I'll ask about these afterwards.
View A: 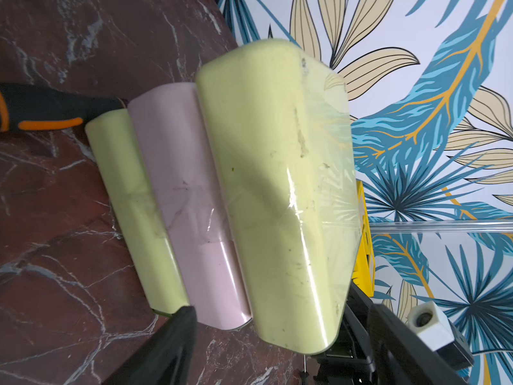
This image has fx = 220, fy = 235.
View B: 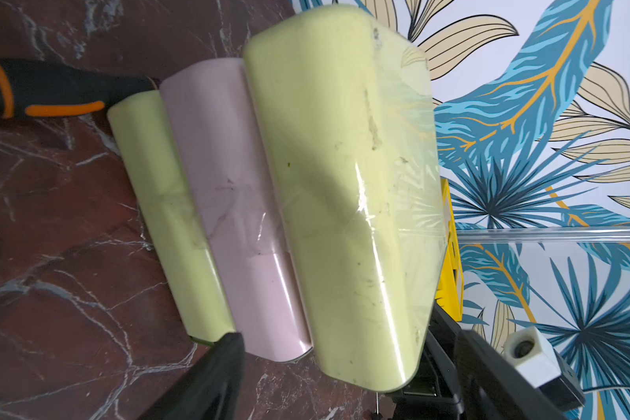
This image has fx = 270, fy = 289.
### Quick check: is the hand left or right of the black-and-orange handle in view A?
right

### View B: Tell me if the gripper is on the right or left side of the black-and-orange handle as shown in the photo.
right

